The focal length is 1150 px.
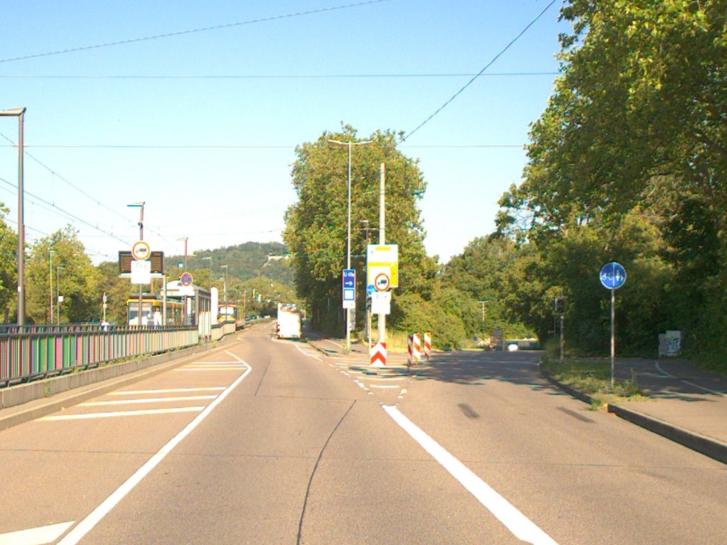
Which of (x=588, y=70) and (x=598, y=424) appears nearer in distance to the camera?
(x=598, y=424)

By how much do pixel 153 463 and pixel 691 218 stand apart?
38.0 metres

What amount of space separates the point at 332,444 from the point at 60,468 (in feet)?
14.4

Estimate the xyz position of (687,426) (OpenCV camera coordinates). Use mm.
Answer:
(4962, 2249, 17826)

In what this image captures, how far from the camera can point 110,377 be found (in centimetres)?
2769

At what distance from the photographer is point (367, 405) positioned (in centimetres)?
2356

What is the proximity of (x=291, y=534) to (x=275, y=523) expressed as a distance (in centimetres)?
49

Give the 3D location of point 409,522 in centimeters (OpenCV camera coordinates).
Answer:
(37, 191, 921)

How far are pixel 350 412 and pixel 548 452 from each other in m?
6.93

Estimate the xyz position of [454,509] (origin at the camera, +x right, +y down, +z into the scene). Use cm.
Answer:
(78, 195, 993)

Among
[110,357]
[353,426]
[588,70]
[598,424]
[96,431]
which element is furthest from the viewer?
[110,357]

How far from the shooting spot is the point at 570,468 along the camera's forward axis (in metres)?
13.3

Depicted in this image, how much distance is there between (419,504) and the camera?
33.3 ft

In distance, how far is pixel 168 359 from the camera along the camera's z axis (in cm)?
4038

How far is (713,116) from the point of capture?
31.7 m

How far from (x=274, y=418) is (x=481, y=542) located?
37.5 ft

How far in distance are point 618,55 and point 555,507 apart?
1360cm

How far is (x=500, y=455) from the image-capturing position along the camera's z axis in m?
14.7

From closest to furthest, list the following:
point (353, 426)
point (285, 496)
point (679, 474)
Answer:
point (285, 496) → point (679, 474) → point (353, 426)

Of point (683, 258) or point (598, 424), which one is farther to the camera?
point (683, 258)

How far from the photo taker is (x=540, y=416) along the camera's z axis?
2169 cm

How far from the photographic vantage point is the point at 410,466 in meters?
13.1

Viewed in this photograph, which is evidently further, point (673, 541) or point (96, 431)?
point (96, 431)
